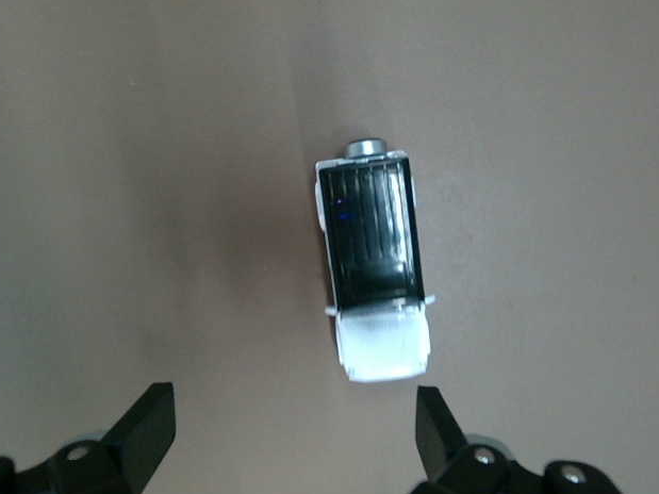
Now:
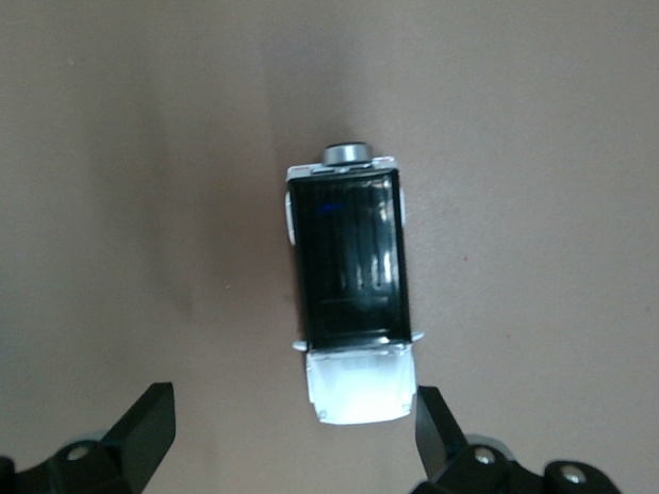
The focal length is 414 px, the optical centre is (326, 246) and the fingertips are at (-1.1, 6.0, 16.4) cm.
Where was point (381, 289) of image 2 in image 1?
[398, 257]
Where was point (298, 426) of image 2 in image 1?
[329, 387]
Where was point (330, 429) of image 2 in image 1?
[358, 387]
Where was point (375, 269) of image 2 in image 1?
[392, 241]
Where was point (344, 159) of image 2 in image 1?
[363, 152]
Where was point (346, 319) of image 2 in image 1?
[369, 284]
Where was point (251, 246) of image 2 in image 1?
[285, 233]
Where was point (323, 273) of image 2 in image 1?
[349, 246]
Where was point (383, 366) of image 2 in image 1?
[402, 327]
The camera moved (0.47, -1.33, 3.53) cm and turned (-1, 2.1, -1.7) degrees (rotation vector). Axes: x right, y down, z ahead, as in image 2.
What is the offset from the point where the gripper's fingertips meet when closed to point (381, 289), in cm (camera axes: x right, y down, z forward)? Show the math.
Same point in image 1: (398, 257)
Lens distortion: small
Without the rotation = (398, 257) rotated by (1, -2.1, 1.7) degrees = (382, 252)
Shift in y = 252 - 289 = -37 px
Pixels from centre = 252 - 246 = 6 px
Depth = (focal length * move down - pixels from centre * move ahead) / shift = (414 * (-1.33) - 6 * 3.53) / (-37) = (-550.62 - 21.18) / (-37) = -571.8 / (-37) = 15.5 cm
Right of the camera = (x - centre x) * depth / focal length = (381 - 326) * 15.5 / 414 = 2.1 cm
Down from the camera = (y - centre y) * depth / focal length = (289 - 246) * 15.5 / 414 = 1.6 cm
From the fingertips = (right, down, depth) - fingertips = (2.1, 1.6, 15.5) - (-1.1, 6.0, 16.4) = (3.2, -4.4, -0.9) cm
Between the fingers? no
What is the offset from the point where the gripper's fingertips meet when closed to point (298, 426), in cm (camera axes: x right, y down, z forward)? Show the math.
Same point in image 1: (329, 387)
Lens distortion: small
Without the rotation = (329, 387) rotated by (1, -2.1, 1.7) degrees = (310, 379)
Shift in y = 379 - 426 = -47 px
Pixels from centre = 379 - 246 = 133 px
Depth = (focal length * move down - pixels from centre * move ahead) / shift = (414 * (-1.33) - 133 * 3.53) / (-47) = (-550.62 - 469.49) / (-47) = -1020.11 / (-47) = 21.7 cm
Right of the camera = (x - centre x) * depth / focal length = (298 - 326) * 21.7 / 414 = -1.5 cm
Down from the camera = (y - centre y) * depth / focal length = (426 - 246) * 21.7 / 414 = 9.4 cm
From the fingertips = (right, down, depth) - fingertips = (-1.5, 9.4, 21.7) - (-1.1, 6.0, 16.4) = (-0.4, 3.4, 5.3) cm
Between the fingers? no
